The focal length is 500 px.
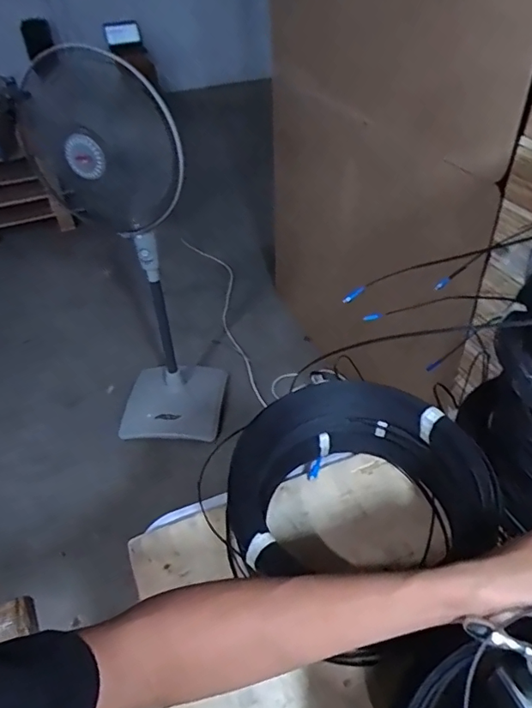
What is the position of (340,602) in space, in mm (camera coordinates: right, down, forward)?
(54, 180, 362)

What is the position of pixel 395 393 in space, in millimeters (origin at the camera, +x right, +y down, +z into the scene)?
(181, 55, 700)

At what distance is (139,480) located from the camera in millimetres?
1763

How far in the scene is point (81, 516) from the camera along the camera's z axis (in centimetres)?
167.4

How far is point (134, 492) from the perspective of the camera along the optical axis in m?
1.731

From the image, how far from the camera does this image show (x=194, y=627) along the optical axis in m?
0.358

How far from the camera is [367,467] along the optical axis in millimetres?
775

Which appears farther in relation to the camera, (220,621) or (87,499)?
(87,499)

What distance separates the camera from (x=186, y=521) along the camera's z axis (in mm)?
718

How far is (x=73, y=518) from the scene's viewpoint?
5.471 feet

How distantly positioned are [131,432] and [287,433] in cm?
131.2

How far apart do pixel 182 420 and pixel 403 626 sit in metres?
1.558

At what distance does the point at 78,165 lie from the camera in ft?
3.866

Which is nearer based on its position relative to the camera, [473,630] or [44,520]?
[473,630]

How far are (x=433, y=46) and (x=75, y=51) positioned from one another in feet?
3.905

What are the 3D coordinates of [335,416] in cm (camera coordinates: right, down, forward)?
(9.9, 8.9, 71.3)

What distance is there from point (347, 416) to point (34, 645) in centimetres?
48.4

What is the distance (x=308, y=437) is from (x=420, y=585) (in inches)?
14.83

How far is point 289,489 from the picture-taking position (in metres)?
0.748

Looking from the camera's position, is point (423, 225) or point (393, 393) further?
point (423, 225)

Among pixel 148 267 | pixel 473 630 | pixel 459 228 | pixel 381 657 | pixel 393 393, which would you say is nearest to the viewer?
pixel 473 630

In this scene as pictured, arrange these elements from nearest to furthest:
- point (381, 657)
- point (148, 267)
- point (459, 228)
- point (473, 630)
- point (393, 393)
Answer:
point (473, 630)
point (381, 657)
point (393, 393)
point (148, 267)
point (459, 228)

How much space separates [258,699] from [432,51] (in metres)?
1.897
